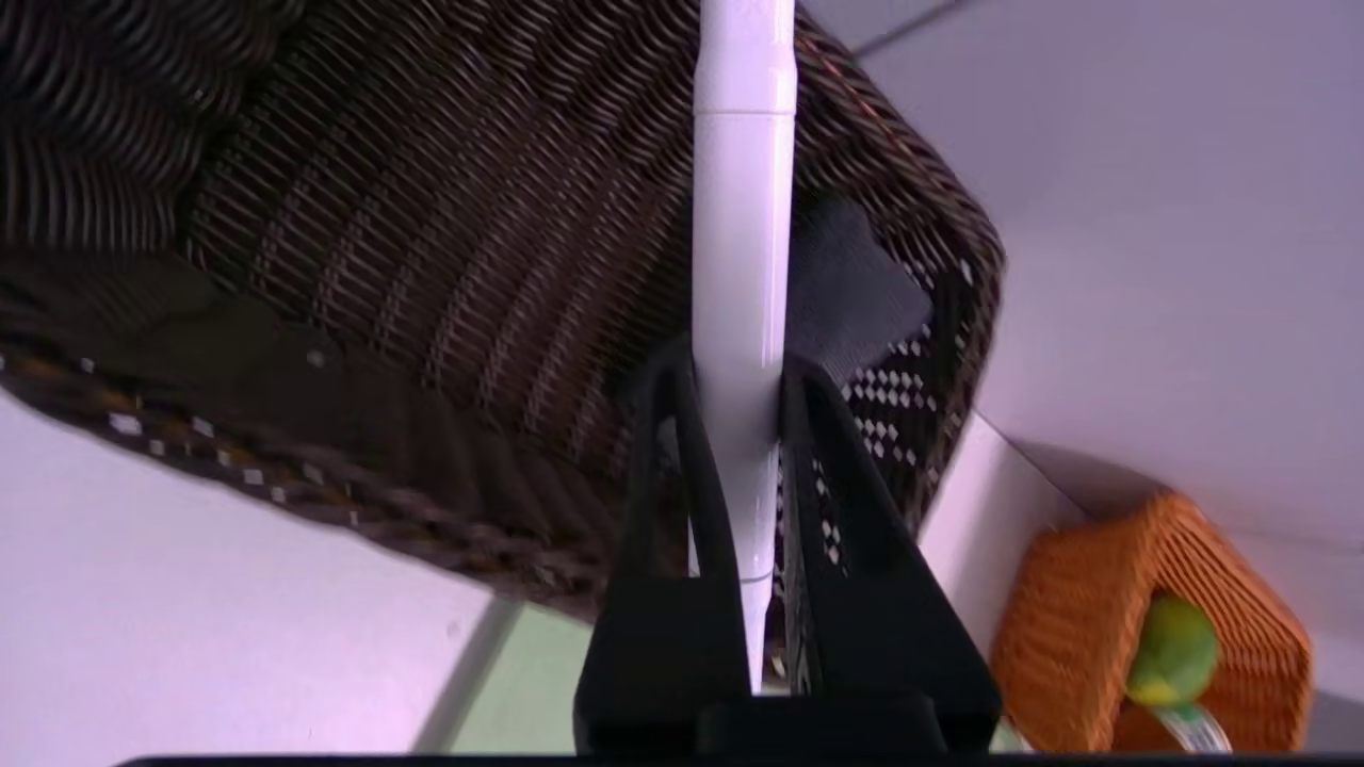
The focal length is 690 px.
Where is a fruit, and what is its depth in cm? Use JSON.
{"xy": [1171, 650], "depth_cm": 45.7}
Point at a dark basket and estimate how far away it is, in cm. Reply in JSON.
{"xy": [373, 266], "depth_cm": 24.7}
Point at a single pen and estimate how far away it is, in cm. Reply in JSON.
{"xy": [742, 266], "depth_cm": 12.1}
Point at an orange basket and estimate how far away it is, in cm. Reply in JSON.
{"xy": [1087, 629], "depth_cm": 39.6}
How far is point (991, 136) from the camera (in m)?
0.243
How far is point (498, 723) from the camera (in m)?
0.278
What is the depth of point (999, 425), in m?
0.455
